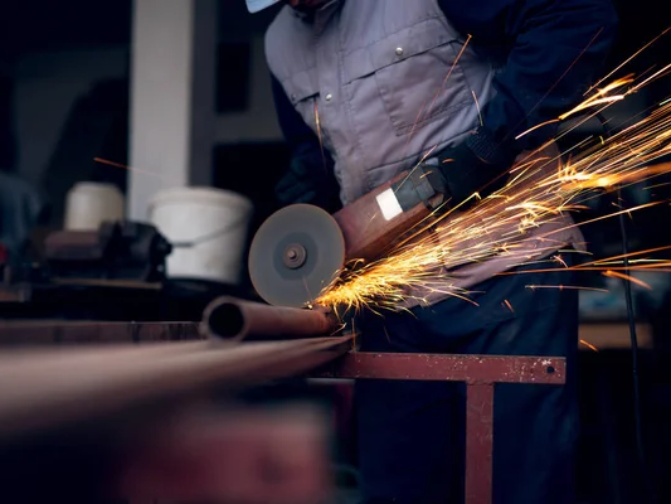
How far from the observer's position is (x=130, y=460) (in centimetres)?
66

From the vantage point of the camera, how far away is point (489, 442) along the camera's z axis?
1199 mm

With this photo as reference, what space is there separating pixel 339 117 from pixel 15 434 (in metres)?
1.43

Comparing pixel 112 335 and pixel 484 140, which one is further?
pixel 484 140

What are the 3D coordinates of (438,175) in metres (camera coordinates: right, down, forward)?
(0.23, -0.17, 1.53)

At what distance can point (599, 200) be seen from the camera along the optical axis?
2.96 metres

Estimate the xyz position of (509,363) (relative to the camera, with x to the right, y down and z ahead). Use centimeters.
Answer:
(31, 20, 121)

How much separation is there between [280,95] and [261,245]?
2.22 ft

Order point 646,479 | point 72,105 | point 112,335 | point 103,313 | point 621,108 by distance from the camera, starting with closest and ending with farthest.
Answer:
point 112,335 < point 646,479 < point 103,313 < point 621,108 < point 72,105

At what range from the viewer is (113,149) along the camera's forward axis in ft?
15.9

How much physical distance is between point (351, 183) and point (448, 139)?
28 centimetres

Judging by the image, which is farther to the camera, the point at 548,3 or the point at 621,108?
the point at 621,108

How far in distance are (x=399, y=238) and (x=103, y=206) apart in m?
1.87

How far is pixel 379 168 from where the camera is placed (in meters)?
1.74

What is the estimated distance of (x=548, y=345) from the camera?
1552 millimetres

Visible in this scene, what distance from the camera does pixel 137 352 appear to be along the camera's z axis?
2.73 ft

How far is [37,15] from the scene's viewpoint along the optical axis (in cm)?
496

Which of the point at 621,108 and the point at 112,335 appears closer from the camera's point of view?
the point at 112,335

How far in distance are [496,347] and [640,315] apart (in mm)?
1617

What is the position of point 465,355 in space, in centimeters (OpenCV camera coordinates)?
(23, 19, 124)

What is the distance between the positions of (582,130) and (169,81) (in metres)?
2.00

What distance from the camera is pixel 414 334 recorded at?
5.71 feet

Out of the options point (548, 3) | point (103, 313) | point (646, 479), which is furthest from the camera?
point (103, 313)
